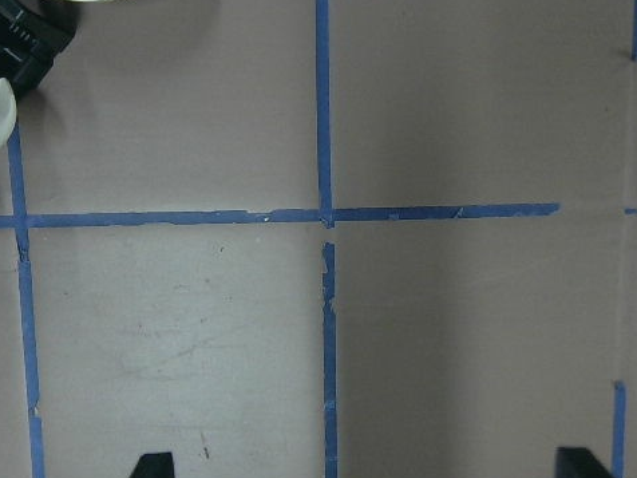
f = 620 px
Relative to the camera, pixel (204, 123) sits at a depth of 48.1 cm.
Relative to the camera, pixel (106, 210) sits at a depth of 48.7 cm.
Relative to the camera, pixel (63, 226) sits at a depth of 48.7 cm.
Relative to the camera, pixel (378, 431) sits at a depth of 51.5 cm.
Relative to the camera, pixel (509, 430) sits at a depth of 51.9 cm.
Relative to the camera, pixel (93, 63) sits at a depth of 47.3 cm.
